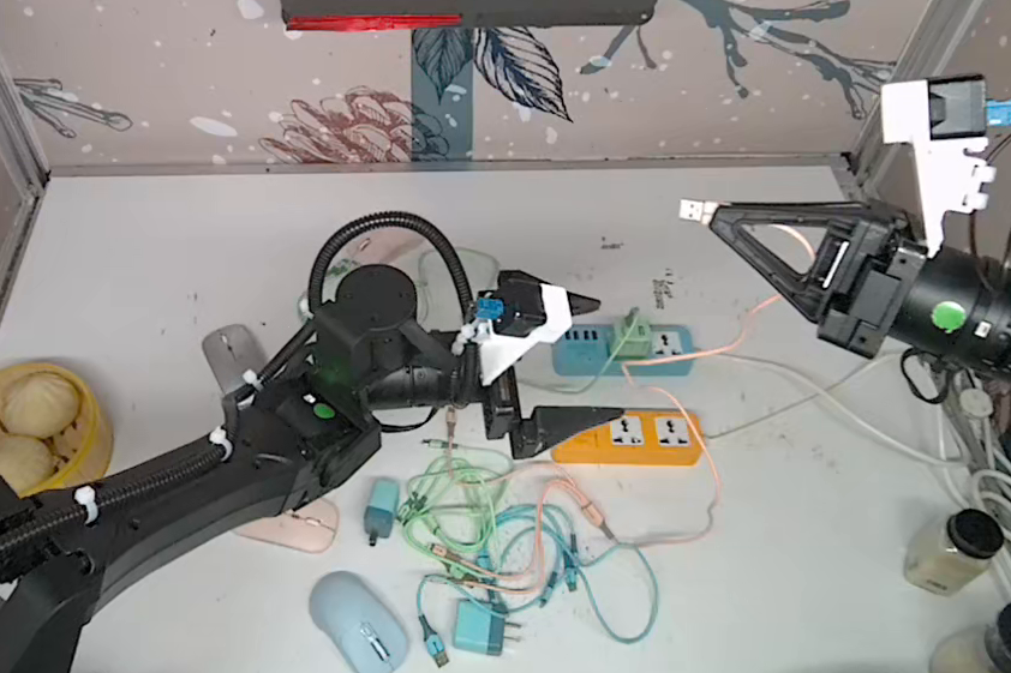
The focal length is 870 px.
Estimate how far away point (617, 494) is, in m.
0.927
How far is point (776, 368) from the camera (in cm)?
99.8
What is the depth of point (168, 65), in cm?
115.5
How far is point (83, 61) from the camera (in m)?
1.148
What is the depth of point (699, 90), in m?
1.201
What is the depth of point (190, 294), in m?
1.099
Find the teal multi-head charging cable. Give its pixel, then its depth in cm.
(492, 577), 85.4 cm
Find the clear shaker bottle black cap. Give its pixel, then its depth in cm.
(949, 558), 81.2 cm
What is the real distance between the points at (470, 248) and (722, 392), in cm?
35.3
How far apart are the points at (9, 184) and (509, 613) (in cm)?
89.8
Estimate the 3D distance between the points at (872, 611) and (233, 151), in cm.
94.9
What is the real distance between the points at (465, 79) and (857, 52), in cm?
51.3
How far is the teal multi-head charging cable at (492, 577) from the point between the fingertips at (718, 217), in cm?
49.4
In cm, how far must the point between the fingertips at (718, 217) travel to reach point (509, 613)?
50.2
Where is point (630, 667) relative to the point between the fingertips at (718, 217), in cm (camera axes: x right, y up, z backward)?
2.9, -41.6, -31.2
